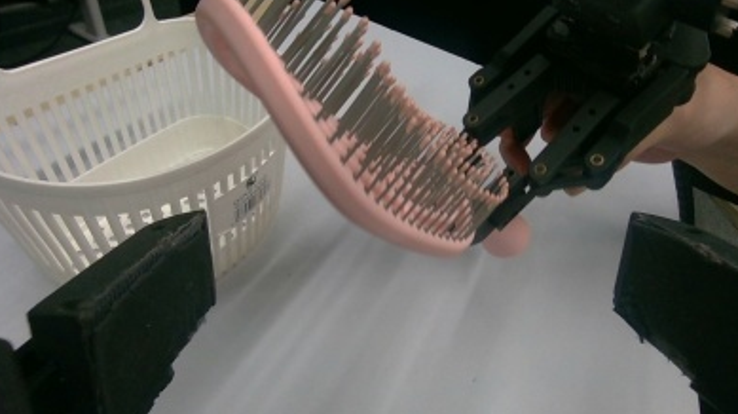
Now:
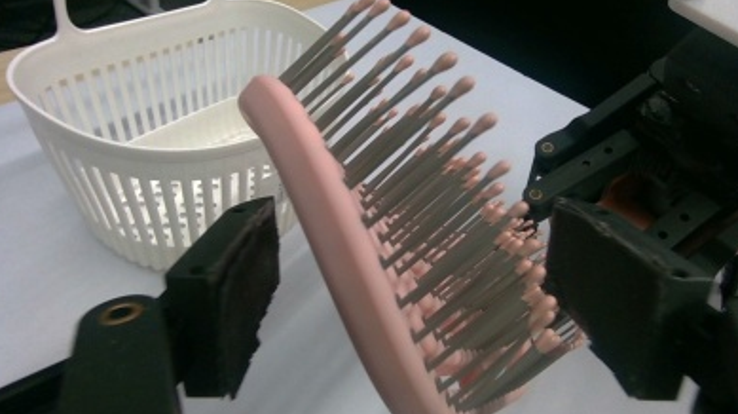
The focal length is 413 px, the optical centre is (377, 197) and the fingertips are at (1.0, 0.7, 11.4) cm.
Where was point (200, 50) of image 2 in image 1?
[140, 77]
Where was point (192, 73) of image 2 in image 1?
[135, 101]
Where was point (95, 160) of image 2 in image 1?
[35, 203]
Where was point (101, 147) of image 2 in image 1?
[39, 189]
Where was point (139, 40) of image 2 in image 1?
[72, 74]
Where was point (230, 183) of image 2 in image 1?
[180, 208]
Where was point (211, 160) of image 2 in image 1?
[156, 188]
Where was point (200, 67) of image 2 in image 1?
[142, 95]
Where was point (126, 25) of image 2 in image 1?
[54, 60]
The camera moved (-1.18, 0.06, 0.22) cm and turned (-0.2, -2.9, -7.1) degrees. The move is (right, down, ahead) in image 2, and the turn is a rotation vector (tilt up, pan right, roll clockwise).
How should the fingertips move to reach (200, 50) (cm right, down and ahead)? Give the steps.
Match in image 1: (140, 77)
Lens distortion: small
With the camera's turn undone = (140, 77) rotated by (0.2, 2.9, 7.1) degrees = (183, 52)
Disparity in x = 183 − 200 = -17 px
Pixels from centre = 183 − 377 = -194 px
Depth = (focal length × move right − pixels from centre × move ahead) ÷ disparity = (413 × (-1.18) − (-194) × 0.22) ÷ (-17) = (-487.34 − (-42.68)) ÷ (-17) = -444.66 ÷ (-17) = 26.2 cm
Right of the camera ≈ -11.3 cm
Down from the camera ≈ -9.4 cm
Offset = (right, down, depth) − fingertips = (-11.3, -9.4, 26.2) − (1.0, 0.7, 11.4) = (-12.3, -10.1, 14.8) cm
Would the fingertips close on that exact spot? no
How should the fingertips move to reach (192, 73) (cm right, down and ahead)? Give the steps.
Match in image 1: (135, 101)
Lens distortion: small
With the camera's turn undone = (135, 101) rotated by (0.2, 2.9, 7.1) degrees = (175, 75)
Disparity in x = 175 − 192 = -17 px
Pixels from centre = 175 − 377 = -202 px
Depth = (focal length × move right − pixels from centre × move ahead) ÷ disparity = (413 × (-1.18) − (-202) × 0.22) ÷ (-17) = (-487.34 − (-44.44)) ÷ (-17) = -442.9 ÷ (-17) = 26.1 cm
Right of the camera = (x − centre x) × depth ÷ focal length = (192 − 377) × 26.1 ÷ 413 = -11.7 cm
Down from the camera = (y − centre y) × depth ÷ focal length = (73 − 197) × 26.1 ÷ 413 = -7.8 cm
Offset = (right, down, depth) − fingertips = (-11.7, -7.8, 26.1) − (1.0, 0.7, 11.4) = (-12.7, -8.5, 14.7) cm
Would the fingertips close on that exact spot? no
